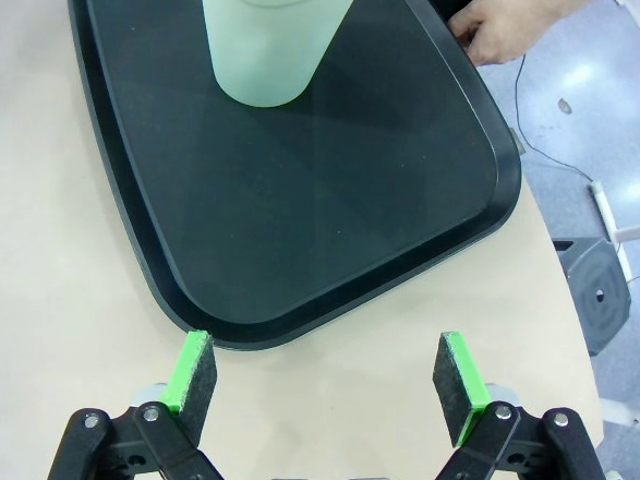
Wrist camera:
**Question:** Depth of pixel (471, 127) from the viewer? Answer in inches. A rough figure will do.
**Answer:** Roughly 11in

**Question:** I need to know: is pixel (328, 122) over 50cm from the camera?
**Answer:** No

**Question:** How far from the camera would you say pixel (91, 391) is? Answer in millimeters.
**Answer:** Roughly 201mm

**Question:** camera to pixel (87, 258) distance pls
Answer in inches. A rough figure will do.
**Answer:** Roughly 8in

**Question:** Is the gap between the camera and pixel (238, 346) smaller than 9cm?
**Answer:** No

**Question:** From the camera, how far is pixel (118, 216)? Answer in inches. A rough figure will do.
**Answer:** Roughly 9in

